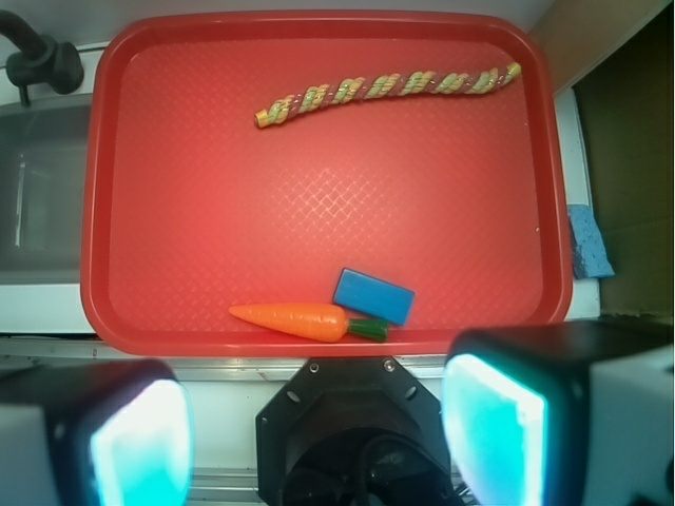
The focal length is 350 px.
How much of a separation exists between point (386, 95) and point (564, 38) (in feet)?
0.537

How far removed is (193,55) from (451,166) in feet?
0.852

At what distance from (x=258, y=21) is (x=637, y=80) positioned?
1.086ft

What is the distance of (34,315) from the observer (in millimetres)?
293

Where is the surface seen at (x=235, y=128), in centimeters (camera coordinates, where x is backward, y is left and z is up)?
(-30.9, 7.6, 11.7)

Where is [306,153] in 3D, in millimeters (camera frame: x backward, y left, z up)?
(-307, 13, 93)

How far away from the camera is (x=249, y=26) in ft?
1.024

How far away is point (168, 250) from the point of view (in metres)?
0.298

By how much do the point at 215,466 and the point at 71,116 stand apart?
344 mm

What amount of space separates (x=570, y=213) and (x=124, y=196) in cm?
39.7

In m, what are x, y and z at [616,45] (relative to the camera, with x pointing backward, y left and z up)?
(-0.227, -0.220, 0.158)

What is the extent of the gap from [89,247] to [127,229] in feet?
0.110

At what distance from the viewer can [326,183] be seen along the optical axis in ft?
1.001

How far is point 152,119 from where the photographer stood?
0.309 meters

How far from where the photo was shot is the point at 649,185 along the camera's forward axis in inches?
9.96

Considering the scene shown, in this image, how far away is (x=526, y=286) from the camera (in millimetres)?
299

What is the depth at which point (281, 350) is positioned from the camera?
0.926ft

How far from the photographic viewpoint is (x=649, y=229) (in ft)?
0.840
